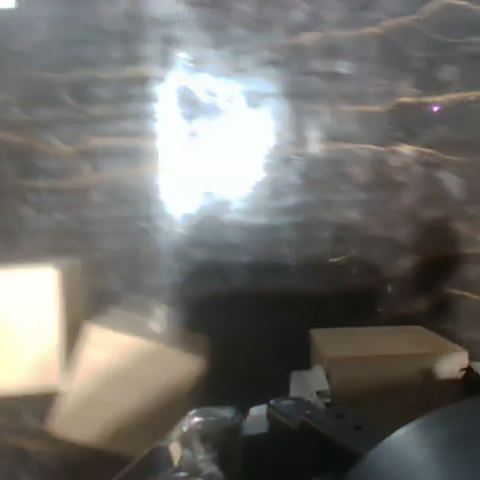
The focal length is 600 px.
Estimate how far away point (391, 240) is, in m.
0.304
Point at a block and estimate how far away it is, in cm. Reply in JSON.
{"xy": [4, 308], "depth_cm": 23.7}
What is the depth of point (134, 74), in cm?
28.3
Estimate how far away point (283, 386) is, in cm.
30.2
